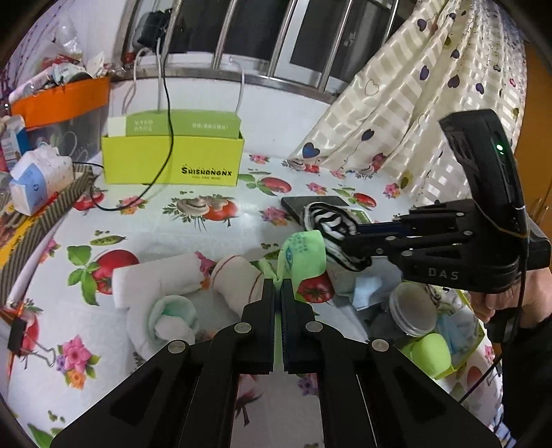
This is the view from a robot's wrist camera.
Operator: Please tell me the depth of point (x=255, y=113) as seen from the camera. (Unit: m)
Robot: 0.478
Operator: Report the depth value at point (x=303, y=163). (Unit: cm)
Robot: 58.0
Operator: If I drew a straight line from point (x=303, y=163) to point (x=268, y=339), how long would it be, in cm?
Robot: 56.3
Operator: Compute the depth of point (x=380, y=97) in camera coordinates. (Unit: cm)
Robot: 43.2
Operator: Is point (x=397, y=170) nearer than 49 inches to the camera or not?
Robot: Yes.
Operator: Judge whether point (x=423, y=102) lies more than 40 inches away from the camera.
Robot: No.
